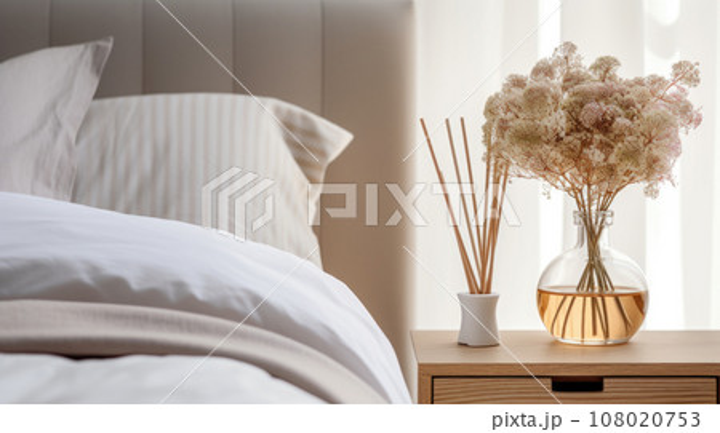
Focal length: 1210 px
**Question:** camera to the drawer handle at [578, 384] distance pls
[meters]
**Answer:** The depth is 1.74 meters.

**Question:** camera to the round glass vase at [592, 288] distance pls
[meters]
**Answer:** The depth is 1.78 meters.

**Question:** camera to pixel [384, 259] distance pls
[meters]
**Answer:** The depth is 2.08 meters.

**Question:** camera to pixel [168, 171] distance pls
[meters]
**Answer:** The depth is 1.83 meters.

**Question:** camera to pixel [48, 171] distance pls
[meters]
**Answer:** The depth is 1.82 meters.

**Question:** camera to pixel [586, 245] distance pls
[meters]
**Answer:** The depth is 1.80 meters.

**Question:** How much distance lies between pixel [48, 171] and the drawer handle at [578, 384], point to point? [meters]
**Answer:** That's roughly 0.84 meters.

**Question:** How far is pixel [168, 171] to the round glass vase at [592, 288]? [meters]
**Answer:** Approximately 0.66 meters.

